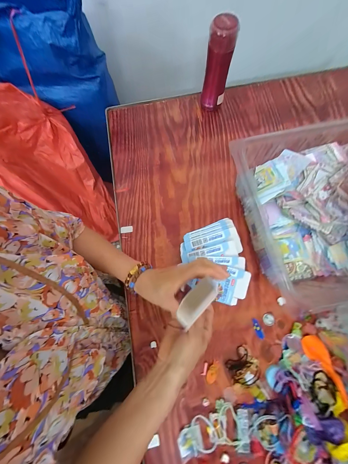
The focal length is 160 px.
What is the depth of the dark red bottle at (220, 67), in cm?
44.9
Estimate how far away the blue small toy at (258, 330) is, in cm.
35.5
